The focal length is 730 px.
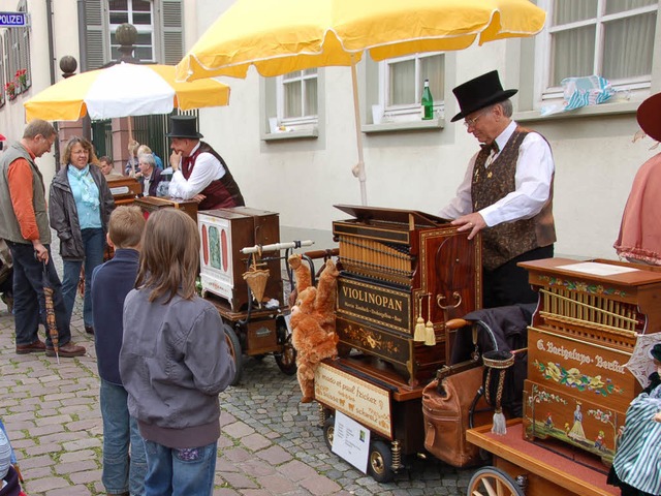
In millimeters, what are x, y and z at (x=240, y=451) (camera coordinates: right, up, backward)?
(-499, -1120, -4027)

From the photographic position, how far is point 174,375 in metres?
2.49

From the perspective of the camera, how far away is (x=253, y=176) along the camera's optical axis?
995 cm

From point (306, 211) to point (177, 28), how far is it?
7.66 metres

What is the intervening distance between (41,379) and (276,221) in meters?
2.14

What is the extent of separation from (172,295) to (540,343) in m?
1.40

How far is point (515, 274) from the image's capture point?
3564 mm

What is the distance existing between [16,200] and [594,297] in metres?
4.50

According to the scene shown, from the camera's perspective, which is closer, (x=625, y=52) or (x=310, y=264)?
(x=310, y=264)

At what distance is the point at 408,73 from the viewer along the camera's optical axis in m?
7.48

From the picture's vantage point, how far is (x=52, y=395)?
501 cm

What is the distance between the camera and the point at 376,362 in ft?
12.9

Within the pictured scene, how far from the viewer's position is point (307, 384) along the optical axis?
403 centimetres

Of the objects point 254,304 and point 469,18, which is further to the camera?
point 254,304

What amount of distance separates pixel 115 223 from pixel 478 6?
201 cm

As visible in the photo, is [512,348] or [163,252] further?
[512,348]

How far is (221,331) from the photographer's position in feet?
8.36

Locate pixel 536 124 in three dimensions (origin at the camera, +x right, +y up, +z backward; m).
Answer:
(1.61, 0.97, -5.71)

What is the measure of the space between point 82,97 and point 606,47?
15.6 feet

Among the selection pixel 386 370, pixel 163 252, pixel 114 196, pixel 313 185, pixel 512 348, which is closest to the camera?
pixel 163 252

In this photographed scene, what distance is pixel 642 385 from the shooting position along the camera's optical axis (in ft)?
7.96

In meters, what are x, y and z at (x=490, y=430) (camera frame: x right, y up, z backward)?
(0.66, -0.75, -3.02)

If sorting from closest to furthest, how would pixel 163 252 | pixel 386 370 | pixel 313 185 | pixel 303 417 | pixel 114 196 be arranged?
pixel 163 252, pixel 386 370, pixel 303 417, pixel 114 196, pixel 313 185
